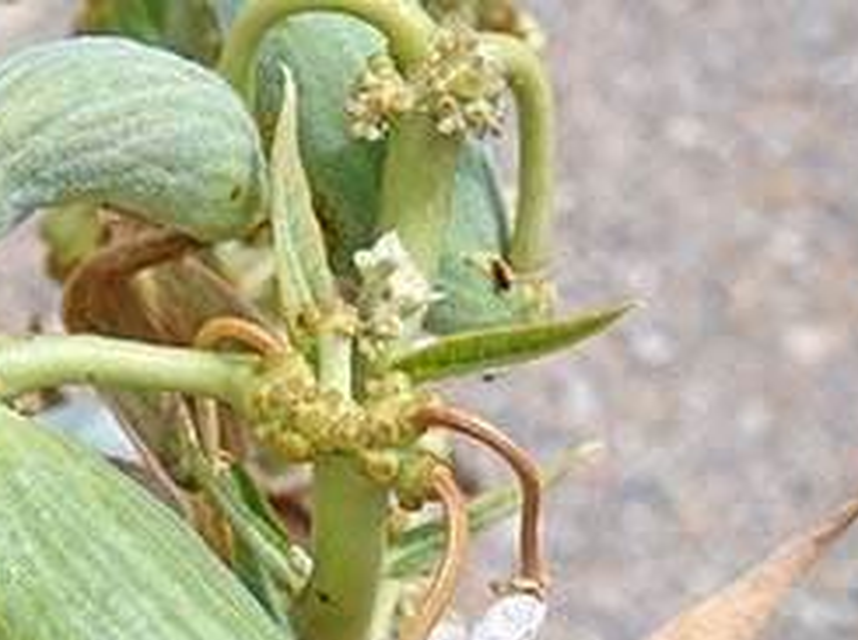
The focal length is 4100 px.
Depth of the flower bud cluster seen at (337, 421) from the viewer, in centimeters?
32.0 cm.
